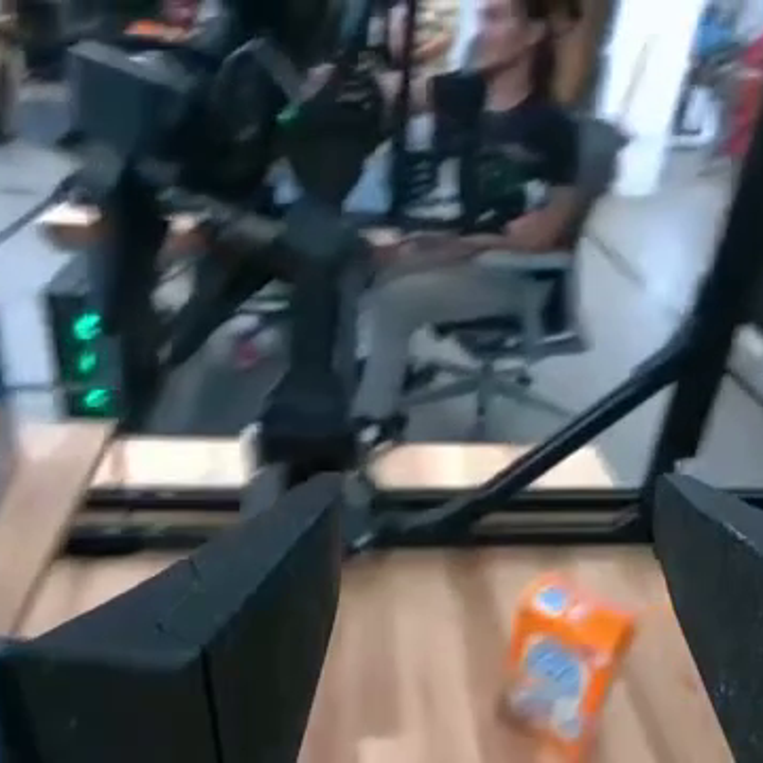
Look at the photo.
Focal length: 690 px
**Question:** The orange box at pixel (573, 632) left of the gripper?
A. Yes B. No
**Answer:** B

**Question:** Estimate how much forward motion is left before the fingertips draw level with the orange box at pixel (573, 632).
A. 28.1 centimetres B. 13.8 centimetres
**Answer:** A

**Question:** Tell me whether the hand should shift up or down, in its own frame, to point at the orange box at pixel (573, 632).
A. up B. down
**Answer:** B

